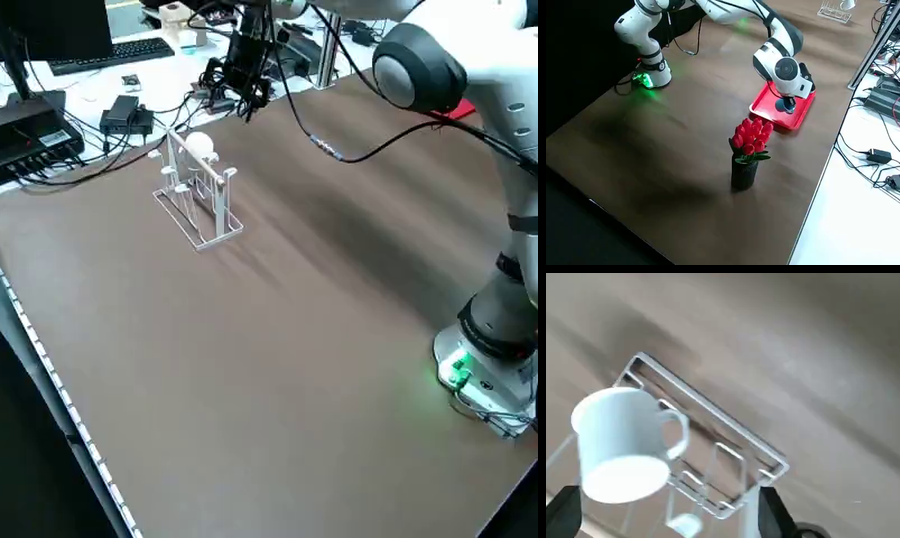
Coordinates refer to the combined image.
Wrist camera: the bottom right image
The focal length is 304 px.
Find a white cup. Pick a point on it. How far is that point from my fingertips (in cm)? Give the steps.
Where the fingertips would meet: pixel (671, 491), depth ≈ 15.6 cm
White cup: pixel (624, 445), depth ≈ 21.3 cm
Ahead = object depth - fingertip depth = 21.3 - 15.6 = 5.7 cm
Right of the fingertips ≈ -3.6 cm
Down from the fingertips ≈ -1.4 cm
Straight-line distance = sqrt(ahead^2 + right^2 + down^2) = sqrt(5.7^2 + (-3.6)^2 + (-1.4)^2) = 6.9 cm
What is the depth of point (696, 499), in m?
0.43
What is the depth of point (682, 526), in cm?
22.4
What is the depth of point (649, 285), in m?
0.31
